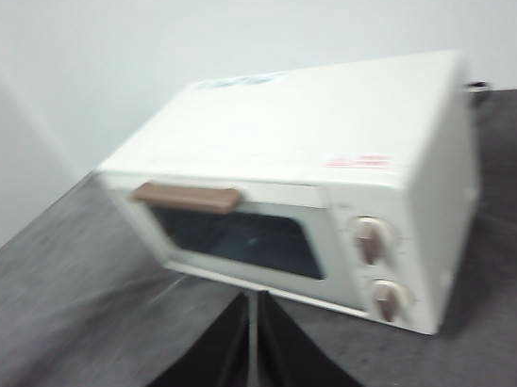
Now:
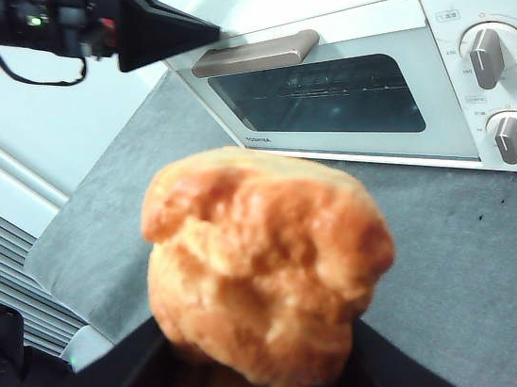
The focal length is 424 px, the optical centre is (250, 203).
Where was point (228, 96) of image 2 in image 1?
[158, 216]
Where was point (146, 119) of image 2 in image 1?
[68, 209]
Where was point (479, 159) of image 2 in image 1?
[364, 310]
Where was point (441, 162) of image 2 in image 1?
[335, 306]
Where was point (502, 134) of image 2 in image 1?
[380, 298]
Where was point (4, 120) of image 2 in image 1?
out of view
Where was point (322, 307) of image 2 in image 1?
moved
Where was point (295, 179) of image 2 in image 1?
moved
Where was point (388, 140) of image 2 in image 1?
[293, 280]
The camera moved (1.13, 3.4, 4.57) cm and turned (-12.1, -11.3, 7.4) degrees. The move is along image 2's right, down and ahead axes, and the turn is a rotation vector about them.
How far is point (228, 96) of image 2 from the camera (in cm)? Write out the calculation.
Same point in image 1: (158, 216)
Lens distortion: small
Without the rotation = (158, 216) rotated by (12.1, 11.3, -7.4) degrees = (239, 133)
Shift in y = 133 − 96 = 37 px
Pixels from centre = 133 − 203 = -70 px
Depth = (focal length × move down − pixels from centre × move ahead) ÷ shift = (424 × 3.4 − (-70) × 4.57) ÷ 37 = (1441.6 − (-319.9)) ÷ 37 = 1761.5 ÷ 37 = 47.6 cm
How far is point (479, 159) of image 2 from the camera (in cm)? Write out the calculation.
Same point in image 1: (364, 310)
Lens distortion: small
Without the rotation = (364, 310) rotated by (12.1, 11.3, -7.4) degrees = (463, 201)
Shift in y = 201 − 159 = 42 px
Pixels from centre = 201 − 203 = -2 px
Depth = (focal length × move down − pixels from centre × move ahead) ÷ shift = (424 × 3.4 − (-2) × 4.57) ÷ 42 = (1441.6 − (-9.14)) ÷ 42 = 1450.74 ÷ 42 = 34.5 cm
